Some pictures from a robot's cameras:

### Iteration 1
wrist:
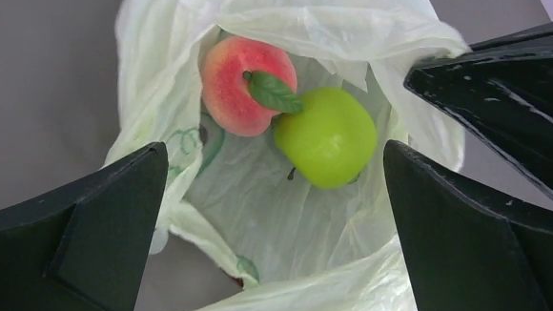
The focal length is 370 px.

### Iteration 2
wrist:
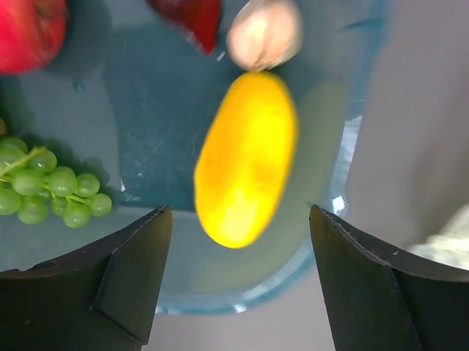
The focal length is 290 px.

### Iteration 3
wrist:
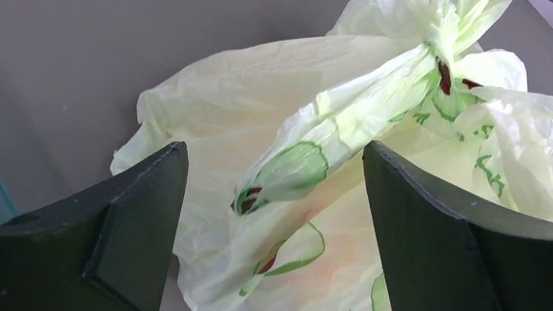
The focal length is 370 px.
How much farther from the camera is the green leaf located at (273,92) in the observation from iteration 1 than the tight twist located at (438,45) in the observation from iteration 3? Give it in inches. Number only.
3.3
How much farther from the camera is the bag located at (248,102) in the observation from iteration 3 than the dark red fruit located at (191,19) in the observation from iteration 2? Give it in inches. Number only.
2.2
